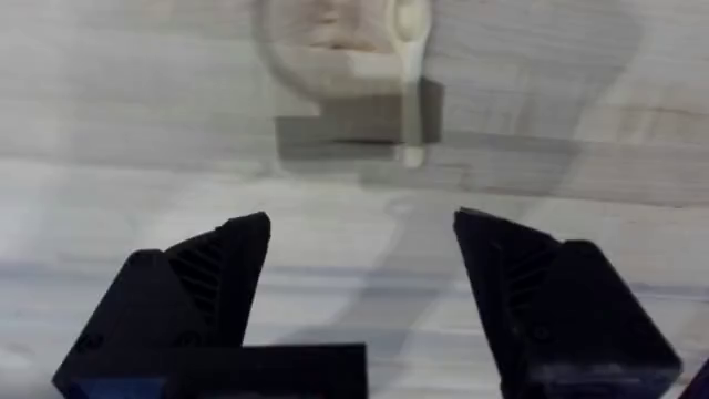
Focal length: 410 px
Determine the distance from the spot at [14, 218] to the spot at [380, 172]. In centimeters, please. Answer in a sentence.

The straight-line distance between the spot at [14, 218] and the spot at [380, 172] is 27.9 cm.

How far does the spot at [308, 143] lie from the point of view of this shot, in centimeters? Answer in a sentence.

Looking through the camera, the spot at [308, 143] is about 27.6 cm away.

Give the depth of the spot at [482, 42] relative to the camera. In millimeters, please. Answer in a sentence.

The spot at [482, 42] appears at a camera distance of 243 mm.

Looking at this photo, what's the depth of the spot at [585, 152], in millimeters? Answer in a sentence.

The camera sees the spot at [585, 152] at a depth of 280 mm.

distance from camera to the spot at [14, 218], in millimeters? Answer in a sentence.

The estimated depth of the spot at [14, 218] from the camera is 307 mm.

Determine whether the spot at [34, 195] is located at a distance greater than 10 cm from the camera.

yes

